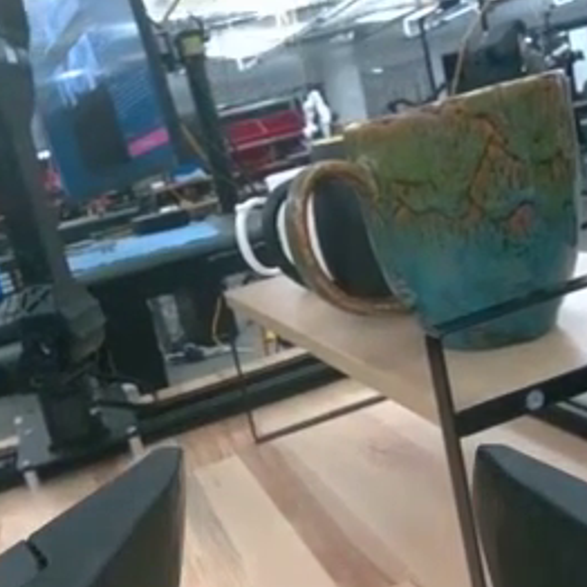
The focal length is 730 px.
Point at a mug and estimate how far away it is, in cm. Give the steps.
Pixel: (460, 171)
Endpoints: (291, 255), (578, 173)
Apparent size = sqrt((578 - 291)**2 + (255 - 173)**2) = 298 px
Actual size ~ 12.8 cm
Depth = focal length * actual size / apparent size = 730 * 12.8 / 298 = 31.4 cm
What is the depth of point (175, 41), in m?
1.50
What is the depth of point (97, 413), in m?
0.79
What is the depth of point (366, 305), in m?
0.34
